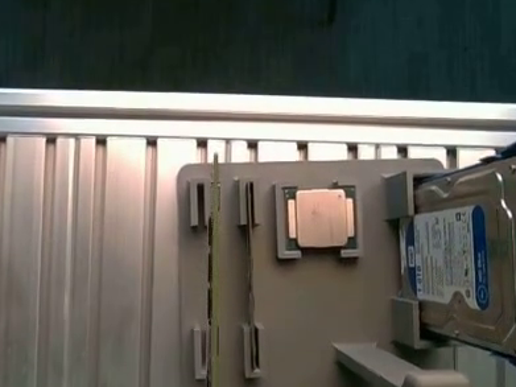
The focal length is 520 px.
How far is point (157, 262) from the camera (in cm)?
40.5
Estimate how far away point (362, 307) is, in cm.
39.8
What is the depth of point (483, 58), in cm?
128.5
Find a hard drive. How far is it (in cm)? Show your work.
Location: (484, 251)
Edge pixels: (486, 163), (486, 348)
Span in pixels = 348 − 163 = 185 px
Real span ≈ 10.2 cm
Depth = focal length × real span ÷ span in pixels = 520 × 10.2 ÷ 185 = 28.7 cm
